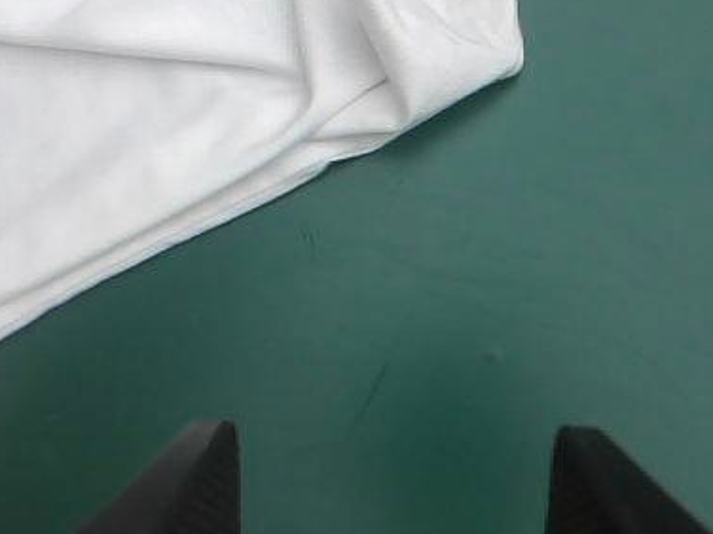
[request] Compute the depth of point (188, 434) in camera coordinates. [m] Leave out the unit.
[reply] 0.115
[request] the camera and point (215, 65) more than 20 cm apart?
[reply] yes
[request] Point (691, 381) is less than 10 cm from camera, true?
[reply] no
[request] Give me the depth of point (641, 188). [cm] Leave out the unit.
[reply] 32.1
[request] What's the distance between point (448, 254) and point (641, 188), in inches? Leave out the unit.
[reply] 2.8
